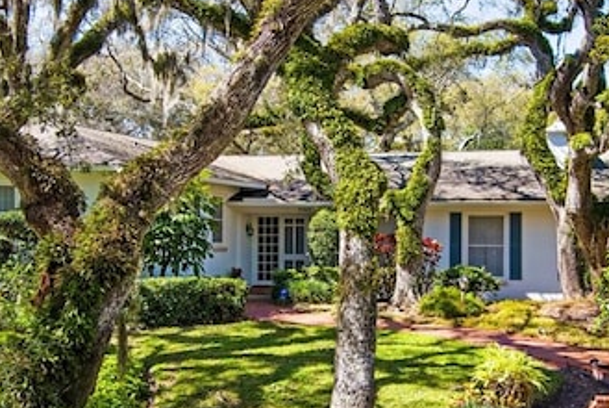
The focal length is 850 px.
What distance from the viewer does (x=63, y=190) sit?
219 inches

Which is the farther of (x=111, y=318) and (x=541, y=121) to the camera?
(x=541, y=121)

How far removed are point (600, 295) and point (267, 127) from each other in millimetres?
9379

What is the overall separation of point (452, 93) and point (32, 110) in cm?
2989

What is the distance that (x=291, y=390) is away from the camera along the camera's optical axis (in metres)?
10.7

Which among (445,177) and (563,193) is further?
(445,177)

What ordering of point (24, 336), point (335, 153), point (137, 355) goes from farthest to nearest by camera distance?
point (137, 355) → point (335, 153) → point (24, 336)

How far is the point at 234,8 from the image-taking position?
49.2 ft

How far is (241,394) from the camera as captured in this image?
10.6 m

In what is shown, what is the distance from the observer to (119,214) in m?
5.26

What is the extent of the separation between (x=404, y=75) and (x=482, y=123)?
27.1 m

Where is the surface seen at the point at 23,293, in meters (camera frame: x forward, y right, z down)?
(5.15, -1.66, 0.54)

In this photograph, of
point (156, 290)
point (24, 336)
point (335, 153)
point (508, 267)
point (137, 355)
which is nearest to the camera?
point (24, 336)

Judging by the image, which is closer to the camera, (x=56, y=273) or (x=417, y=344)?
(x=56, y=273)

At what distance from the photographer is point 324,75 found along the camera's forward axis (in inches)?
376

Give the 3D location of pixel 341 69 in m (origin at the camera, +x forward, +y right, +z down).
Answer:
(10.31, 0.45, -1.61)

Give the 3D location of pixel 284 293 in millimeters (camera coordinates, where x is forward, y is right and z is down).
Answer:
(20111, -472, 2131)

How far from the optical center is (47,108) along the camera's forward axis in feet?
28.1

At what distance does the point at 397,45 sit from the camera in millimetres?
12398

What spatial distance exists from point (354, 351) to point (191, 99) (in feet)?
75.2

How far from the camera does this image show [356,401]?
26.1 feet

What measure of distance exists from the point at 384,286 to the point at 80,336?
14923 mm

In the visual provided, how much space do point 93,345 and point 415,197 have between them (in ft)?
35.1
